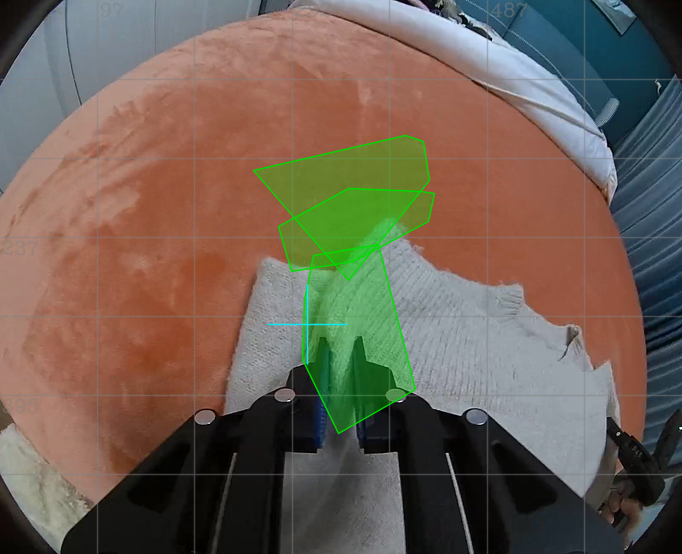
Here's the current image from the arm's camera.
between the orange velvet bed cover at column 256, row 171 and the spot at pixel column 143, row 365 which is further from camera The orange velvet bed cover at column 256, row 171, by depth.
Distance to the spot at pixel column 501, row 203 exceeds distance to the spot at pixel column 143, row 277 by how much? 15.7cm behind.
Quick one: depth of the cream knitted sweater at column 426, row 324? It's 15.7cm away.
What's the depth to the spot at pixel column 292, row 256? Somewhere near 17.5cm.
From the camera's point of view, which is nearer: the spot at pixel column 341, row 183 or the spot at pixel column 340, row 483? The spot at pixel column 340, row 483 is the nearer one.
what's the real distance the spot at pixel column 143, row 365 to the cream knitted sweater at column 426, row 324 approx 17.2cm
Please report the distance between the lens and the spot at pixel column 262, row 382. It's roughly 12.3cm from the lens.
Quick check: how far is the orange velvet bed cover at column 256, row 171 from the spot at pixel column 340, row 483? ~22.4cm
